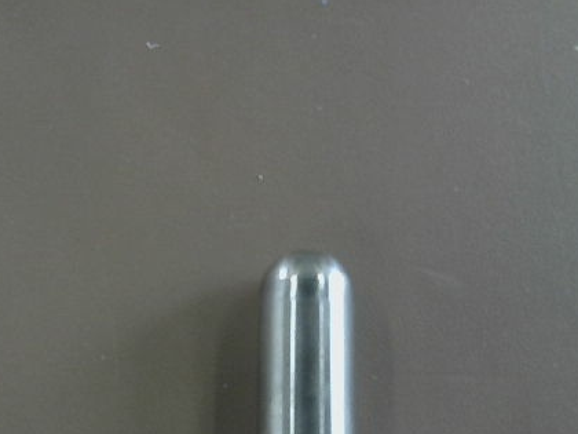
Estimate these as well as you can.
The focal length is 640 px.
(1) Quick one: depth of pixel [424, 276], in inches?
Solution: 7.1 inches
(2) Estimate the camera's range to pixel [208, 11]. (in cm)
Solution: 18.8 centimetres
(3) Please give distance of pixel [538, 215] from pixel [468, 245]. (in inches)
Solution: 0.9 inches
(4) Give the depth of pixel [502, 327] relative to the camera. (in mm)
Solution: 180 millimetres
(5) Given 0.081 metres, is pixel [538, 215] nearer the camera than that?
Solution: no
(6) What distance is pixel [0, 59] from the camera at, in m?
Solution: 0.180 metres
